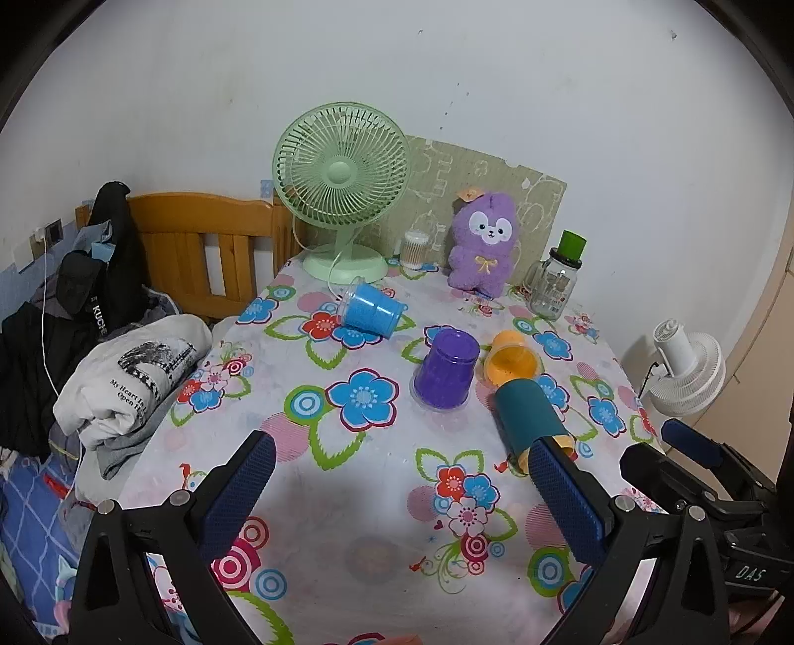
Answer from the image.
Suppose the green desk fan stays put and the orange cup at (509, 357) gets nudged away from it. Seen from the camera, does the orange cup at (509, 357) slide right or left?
right
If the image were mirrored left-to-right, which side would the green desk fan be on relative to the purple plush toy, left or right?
right
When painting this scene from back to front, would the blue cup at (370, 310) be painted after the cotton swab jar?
yes
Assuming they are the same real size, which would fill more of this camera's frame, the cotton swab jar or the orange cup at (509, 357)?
the orange cup
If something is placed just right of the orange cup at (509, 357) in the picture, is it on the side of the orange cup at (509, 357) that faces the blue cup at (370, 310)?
no
